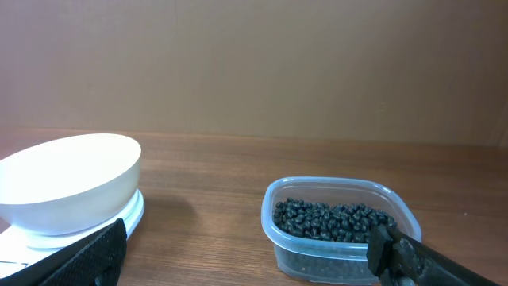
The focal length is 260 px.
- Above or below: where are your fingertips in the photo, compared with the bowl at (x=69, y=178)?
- Below.
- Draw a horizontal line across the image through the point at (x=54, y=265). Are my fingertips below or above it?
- Above.
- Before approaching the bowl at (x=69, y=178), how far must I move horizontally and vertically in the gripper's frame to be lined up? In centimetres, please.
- Left: 26.9 centimetres; down: 13.3 centimetres.
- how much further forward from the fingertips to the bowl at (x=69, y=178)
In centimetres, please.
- 24.6 centimetres.
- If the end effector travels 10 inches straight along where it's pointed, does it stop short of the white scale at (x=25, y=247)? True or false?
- False.
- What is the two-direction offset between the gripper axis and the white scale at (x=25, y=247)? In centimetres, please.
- Left: 26.2 centimetres; down: 16.2 centimetres.
